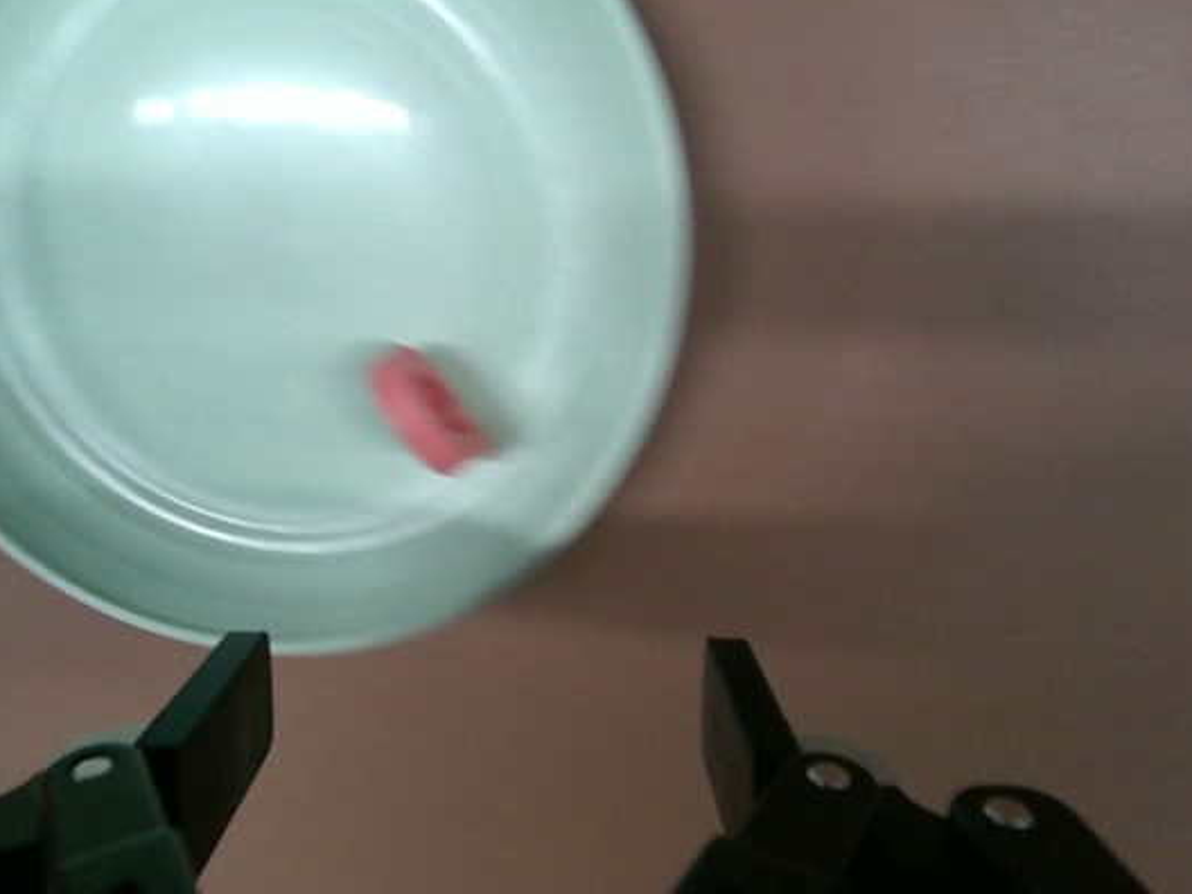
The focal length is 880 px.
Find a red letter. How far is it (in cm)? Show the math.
Position in the image: (427, 409)
Edges: (377, 354), (469, 464)
Size in pixels = √((469 - 377)² + (464 - 354)²) = 143 px
Physical size ≈ 3.5 cm
Distance from the camera = focal length · physical size / size in pixels = 880 · 3.5 / 143 = 21.5 cm
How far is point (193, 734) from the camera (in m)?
0.120
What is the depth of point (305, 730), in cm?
24.9
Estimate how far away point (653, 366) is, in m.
0.191
